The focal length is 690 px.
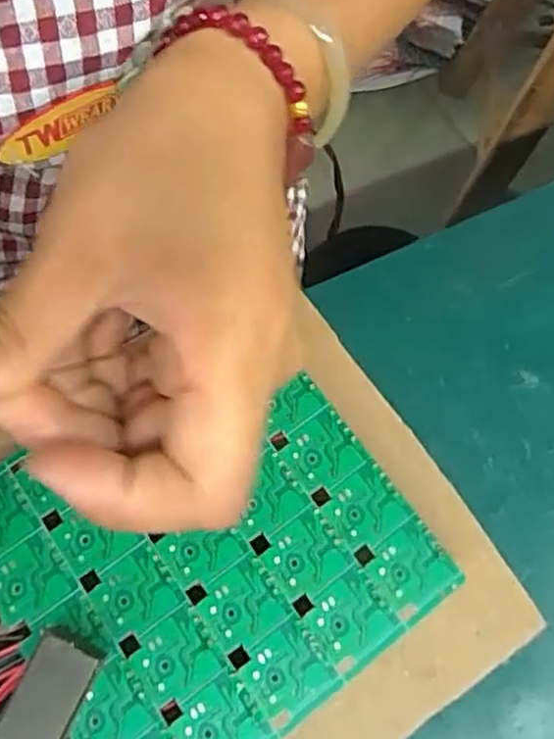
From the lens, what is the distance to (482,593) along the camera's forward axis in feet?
0.849

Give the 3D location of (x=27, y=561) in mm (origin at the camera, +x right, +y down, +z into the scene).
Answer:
(-83, 63, 231)

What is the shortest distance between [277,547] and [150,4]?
0.175m

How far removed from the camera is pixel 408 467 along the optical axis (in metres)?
0.272

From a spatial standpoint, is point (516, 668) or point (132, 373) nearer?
point (132, 373)

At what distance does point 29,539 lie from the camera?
0.234 meters

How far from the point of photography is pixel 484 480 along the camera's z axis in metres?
0.276

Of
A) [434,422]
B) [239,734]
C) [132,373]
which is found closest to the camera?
[132,373]

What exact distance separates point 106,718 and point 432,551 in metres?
0.119

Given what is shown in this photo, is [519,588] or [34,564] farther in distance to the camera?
[519,588]

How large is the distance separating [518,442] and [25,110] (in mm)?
214

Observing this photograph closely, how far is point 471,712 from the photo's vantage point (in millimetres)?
250

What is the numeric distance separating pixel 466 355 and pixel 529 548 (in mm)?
76

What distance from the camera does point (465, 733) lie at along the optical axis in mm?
248

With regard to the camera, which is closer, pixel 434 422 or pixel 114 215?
pixel 114 215

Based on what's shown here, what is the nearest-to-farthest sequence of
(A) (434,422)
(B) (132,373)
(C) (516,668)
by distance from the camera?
1. (B) (132,373)
2. (C) (516,668)
3. (A) (434,422)

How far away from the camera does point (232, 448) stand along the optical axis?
5.66 inches

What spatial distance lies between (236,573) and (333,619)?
0.115 ft

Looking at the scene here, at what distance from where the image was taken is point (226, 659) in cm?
23.2

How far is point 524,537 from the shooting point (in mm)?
269

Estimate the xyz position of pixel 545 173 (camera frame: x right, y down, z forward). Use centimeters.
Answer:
(52.1, -38.6, 136.7)

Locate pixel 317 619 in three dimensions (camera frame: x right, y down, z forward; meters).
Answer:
(0.012, 0.081, 0.238)

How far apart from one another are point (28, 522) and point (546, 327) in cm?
21.8
